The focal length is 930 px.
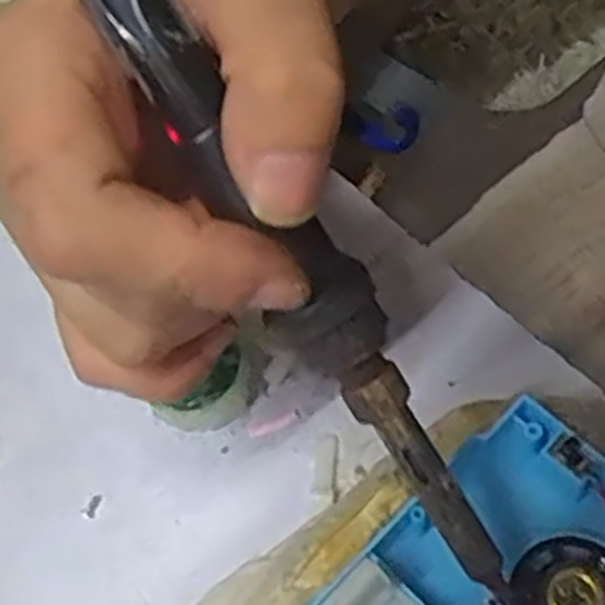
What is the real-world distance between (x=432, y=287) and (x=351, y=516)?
10.1cm

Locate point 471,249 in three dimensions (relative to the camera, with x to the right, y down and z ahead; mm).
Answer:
(71, -22, 386)

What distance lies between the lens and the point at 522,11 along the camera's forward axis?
3.403 feet

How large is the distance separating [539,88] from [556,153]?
0.546m

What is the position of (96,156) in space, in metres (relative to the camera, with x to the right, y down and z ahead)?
(-0.035, -0.025, 0.162)

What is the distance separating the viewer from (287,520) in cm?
26.8

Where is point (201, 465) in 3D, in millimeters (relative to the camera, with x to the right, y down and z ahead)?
(-30, 48, 282)

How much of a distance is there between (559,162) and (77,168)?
0.312 m

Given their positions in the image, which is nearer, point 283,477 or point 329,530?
point 329,530

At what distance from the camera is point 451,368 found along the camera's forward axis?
286mm

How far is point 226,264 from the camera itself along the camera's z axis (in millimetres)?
166

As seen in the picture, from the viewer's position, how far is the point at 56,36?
17.3cm

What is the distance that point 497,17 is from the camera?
1033 millimetres

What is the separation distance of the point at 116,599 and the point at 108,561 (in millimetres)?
11

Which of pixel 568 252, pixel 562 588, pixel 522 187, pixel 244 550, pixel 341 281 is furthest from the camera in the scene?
pixel 522 187

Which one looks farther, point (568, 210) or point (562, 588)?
point (568, 210)

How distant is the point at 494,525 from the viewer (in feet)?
0.740

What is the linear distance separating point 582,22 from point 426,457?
96.4 centimetres

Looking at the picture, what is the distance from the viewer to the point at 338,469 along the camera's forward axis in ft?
0.898

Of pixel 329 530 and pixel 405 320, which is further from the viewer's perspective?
pixel 405 320

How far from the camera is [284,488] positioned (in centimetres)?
27.2

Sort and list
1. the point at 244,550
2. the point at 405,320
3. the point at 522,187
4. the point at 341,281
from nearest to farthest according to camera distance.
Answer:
the point at 341,281 < the point at 244,550 < the point at 405,320 < the point at 522,187

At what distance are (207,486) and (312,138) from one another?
0.141m
